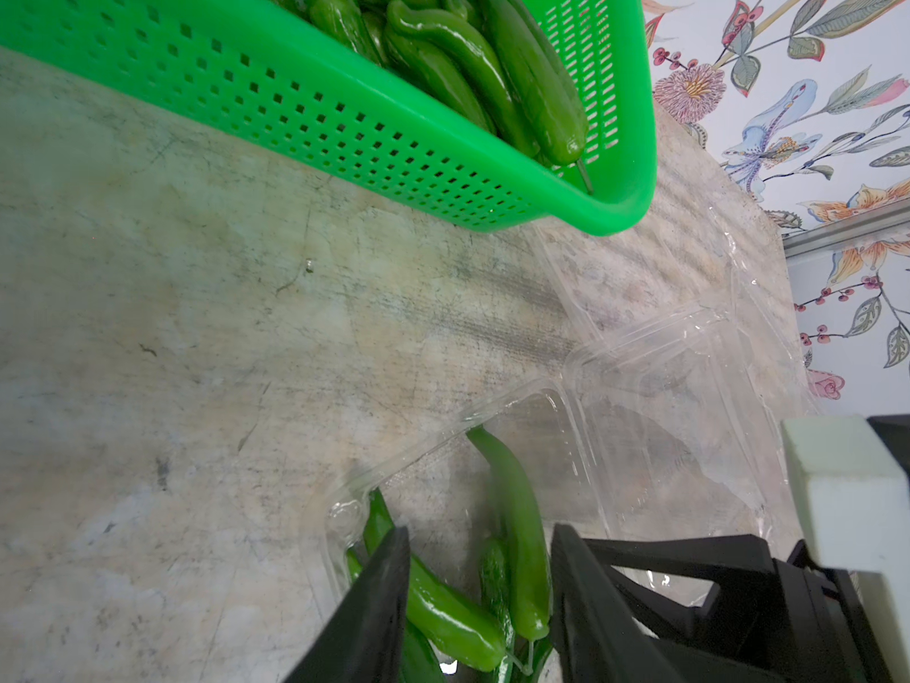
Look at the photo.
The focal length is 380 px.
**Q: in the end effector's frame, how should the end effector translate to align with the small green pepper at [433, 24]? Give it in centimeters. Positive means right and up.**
(-2.3, 12.7)

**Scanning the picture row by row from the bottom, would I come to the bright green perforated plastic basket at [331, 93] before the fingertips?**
no

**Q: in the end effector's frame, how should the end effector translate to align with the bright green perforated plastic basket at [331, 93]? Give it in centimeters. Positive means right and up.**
(-4.4, 9.6)

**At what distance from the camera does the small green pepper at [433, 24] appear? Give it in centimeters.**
17.4

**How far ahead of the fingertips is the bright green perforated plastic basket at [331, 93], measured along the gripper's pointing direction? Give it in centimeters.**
6.5

